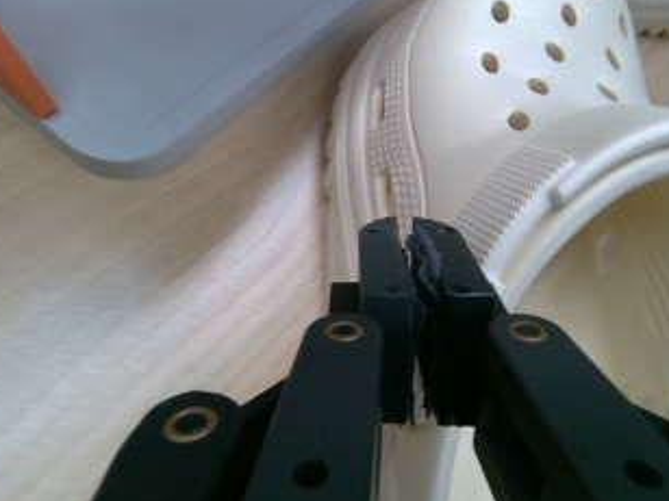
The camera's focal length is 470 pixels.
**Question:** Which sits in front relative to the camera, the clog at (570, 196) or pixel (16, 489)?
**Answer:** the clog at (570, 196)

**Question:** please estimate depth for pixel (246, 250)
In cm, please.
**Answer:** 17 cm

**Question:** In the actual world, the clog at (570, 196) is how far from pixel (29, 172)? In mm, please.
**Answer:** 162 mm

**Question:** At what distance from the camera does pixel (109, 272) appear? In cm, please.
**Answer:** 15 cm

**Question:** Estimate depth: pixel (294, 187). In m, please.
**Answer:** 0.18 m

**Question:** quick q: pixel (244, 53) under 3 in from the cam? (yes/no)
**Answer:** no

